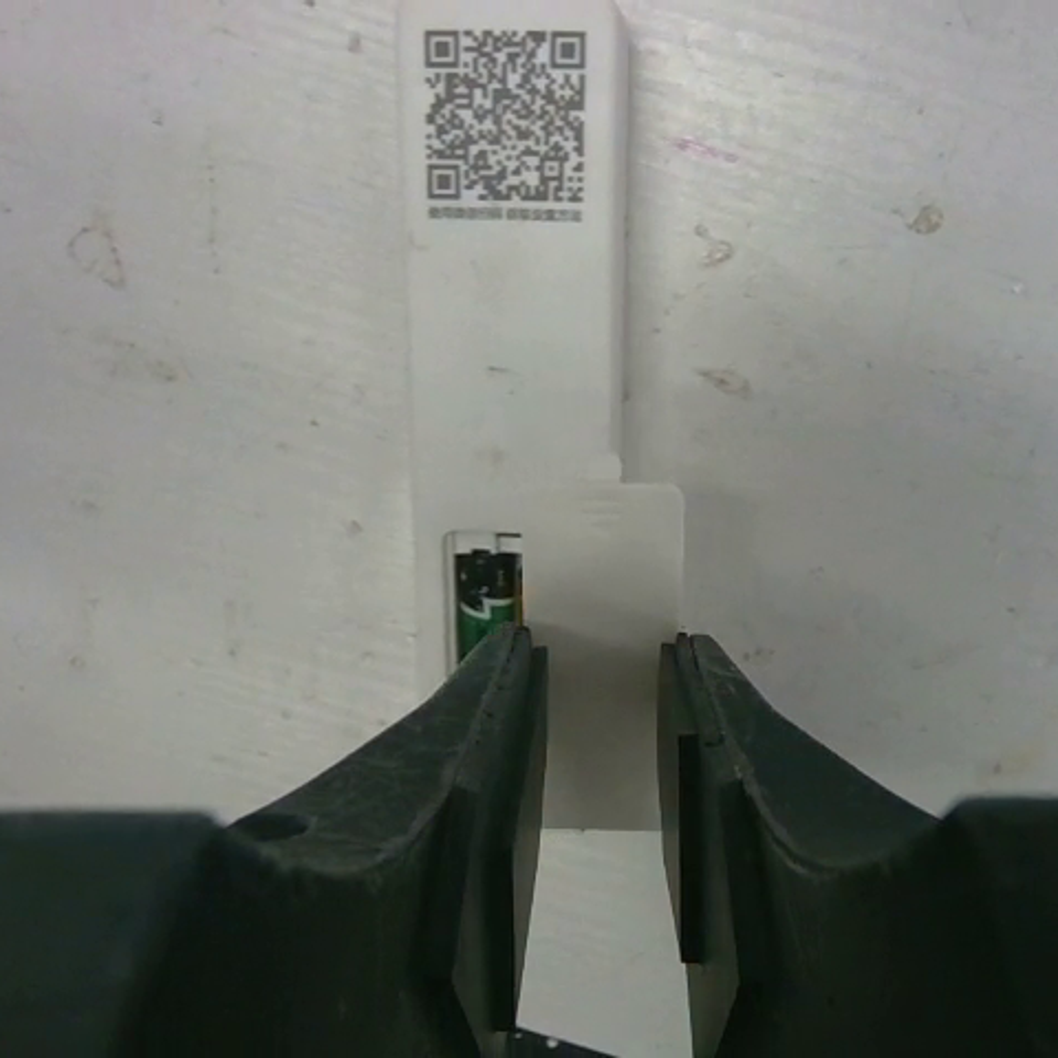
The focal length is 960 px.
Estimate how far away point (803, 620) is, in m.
0.189
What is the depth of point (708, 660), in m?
0.126
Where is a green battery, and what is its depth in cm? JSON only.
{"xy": [488, 563], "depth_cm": 17.1}
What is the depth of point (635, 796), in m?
0.162
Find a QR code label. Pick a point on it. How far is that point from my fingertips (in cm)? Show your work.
Where the fingertips would meet: pixel (602, 645), depth ≈ 14.9 cm
QR code label: pixel (508, 87), depth ≈ 14.8 cm
Ahead = object depth - fingertip depth = 14.8 - 14.9 = -0.1 cm
Right of the fingertips ≈ -1.5 cm
Down from the fingertips ≈ -8.7 cm
Straight-line distance = sqrt(ahead^2 + right^2 + down^2) = sqrt((-0.1)^2 + (-1.5)^2 + (-8.7)^2) = 8.8 cm
